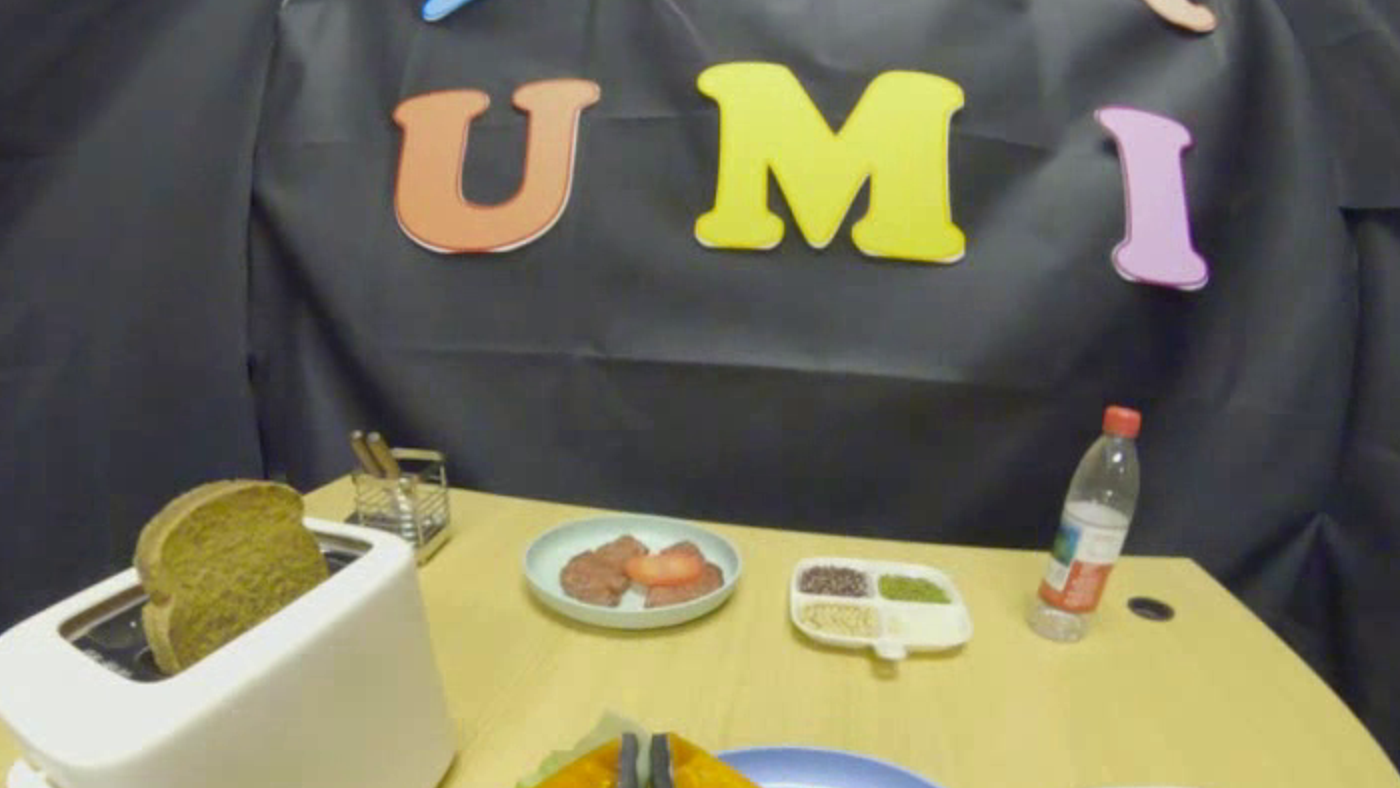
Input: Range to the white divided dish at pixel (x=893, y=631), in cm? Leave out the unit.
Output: 50.2
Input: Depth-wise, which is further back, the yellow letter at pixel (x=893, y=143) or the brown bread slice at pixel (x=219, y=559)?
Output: yellow letter
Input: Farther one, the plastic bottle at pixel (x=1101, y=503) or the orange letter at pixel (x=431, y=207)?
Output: orange letter
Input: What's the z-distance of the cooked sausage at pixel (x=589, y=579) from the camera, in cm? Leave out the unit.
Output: 57.5
